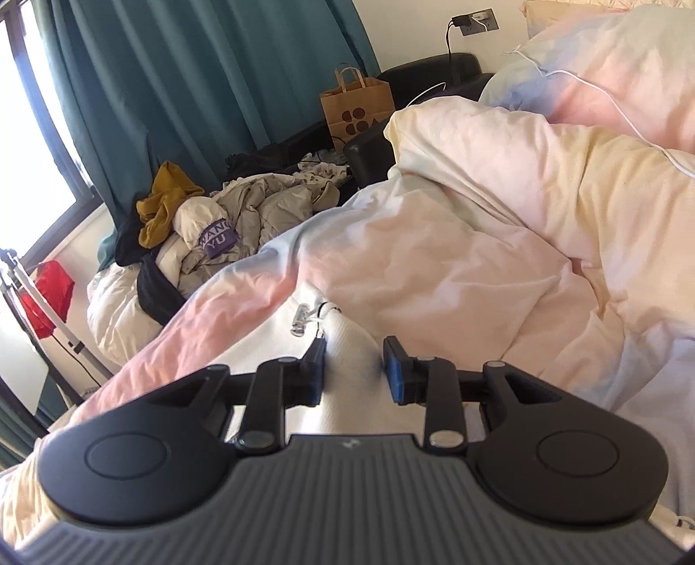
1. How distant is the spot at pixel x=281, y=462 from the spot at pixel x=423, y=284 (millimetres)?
Looks like 246 millimetres.
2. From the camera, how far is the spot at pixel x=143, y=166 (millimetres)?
Somewhere near 1033 millimetres.
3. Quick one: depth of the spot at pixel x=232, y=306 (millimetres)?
Approximately 339 millimetres.
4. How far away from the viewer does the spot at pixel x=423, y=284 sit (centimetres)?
About 28.3 centimetres.
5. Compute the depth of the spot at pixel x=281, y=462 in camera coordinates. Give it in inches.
Around 2.0 inches.
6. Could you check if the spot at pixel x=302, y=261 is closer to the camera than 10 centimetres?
No.
